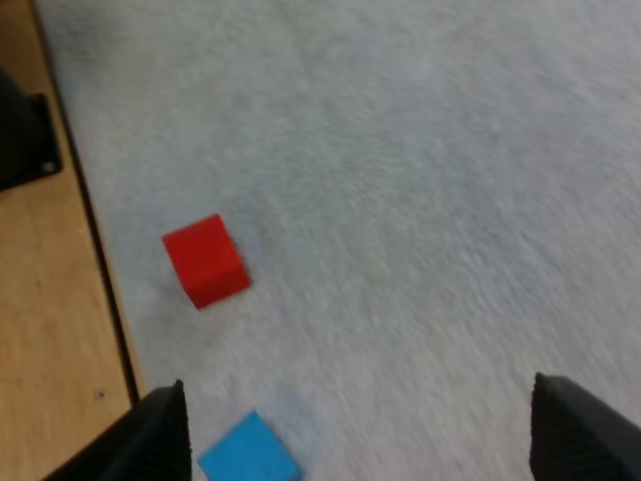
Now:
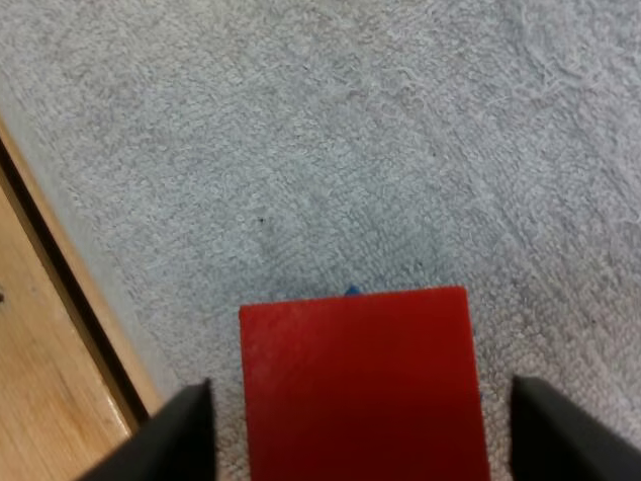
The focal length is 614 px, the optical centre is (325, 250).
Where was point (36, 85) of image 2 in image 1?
[145, 296]
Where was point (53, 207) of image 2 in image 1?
[137, 353]
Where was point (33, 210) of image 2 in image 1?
[128, 353]
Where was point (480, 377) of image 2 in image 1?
[316, 469]
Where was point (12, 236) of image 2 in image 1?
[116, 363]
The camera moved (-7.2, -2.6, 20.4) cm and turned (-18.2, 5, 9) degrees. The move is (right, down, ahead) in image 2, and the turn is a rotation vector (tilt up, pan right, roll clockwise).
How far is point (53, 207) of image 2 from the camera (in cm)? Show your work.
Match in image 1: (137, 353)
Lens distortion: small
Corrected for the turn = (137, 353) rotated by (18.2, -5, -9) degrees = (82, 190)
Disparity in x = 82 - 53 = 29 px
Pixels from centre = 82 - 325 = -243 px
Depth = (focal length * move right - pixels from centre * move ahead) / disparity = (614 * (-7.2) - (-243) * 20.4) / 29 = (-4420.8 - (-4957.2)) / 29 = 536.4 / 29 = 18.5 cm
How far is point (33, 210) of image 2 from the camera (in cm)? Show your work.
Match in image 1: (128, 353)
Lens distortion: small
Corrected for the turn = (128, 353) rotated by (18.2, -5, -9) degrees = (73, 192)
Disparity in x = 73 - 33 = 40 px
Pixels from centre = 73 - 325 = -252 px
Depth = (focal length * move right - pixels from centre * move ahead) / disparity = (614 * (-7.2) - (-252) * 20.4) / 40 = (-4420.8 - (-5140.8)) / 40 = 720 / 40 = 18.0 cm
